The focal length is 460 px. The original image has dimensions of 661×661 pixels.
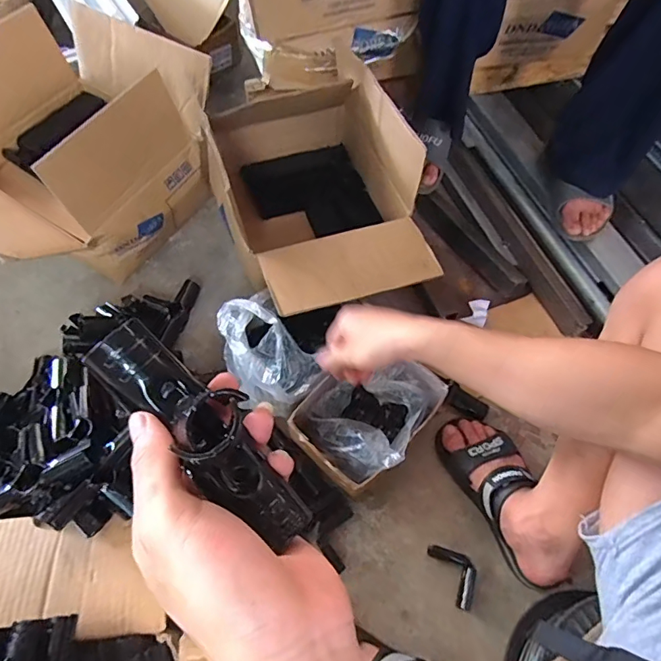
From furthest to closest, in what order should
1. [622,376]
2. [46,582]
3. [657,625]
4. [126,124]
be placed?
1. [126,124]
2. [46,582]
3. [657,625]
4. [622,376]

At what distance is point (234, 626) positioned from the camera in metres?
0.170

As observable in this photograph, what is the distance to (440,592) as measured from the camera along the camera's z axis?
0.633 m

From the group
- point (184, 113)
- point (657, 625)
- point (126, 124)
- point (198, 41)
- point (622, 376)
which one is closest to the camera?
point (622, 376)

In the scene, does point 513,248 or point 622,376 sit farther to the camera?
point 513,248

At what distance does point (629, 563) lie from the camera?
44.2 centimetres

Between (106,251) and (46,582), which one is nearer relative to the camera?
(46,582)

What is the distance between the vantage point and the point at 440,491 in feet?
2.293

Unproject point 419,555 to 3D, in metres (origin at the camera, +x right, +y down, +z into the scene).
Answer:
(0.126, 0.322, 0.655)

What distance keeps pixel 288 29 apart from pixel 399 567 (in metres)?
0.881

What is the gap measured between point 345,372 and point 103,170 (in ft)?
1.750

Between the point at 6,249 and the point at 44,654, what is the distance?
0.511m

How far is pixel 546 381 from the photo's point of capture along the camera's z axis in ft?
1.271

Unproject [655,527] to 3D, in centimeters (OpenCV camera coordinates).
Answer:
(29.7, 18.0, 42.0)

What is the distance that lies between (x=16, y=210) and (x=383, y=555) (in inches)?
30.99

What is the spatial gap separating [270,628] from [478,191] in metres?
0.932

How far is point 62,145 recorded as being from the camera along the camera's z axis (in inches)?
27.08

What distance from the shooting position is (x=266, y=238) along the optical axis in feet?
2.972

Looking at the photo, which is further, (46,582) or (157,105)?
(157,105)

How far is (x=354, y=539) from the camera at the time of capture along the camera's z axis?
0.658m

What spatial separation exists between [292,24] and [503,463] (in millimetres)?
787

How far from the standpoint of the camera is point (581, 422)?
0.378 m

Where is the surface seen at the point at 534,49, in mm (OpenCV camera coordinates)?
(402, -553, 903)
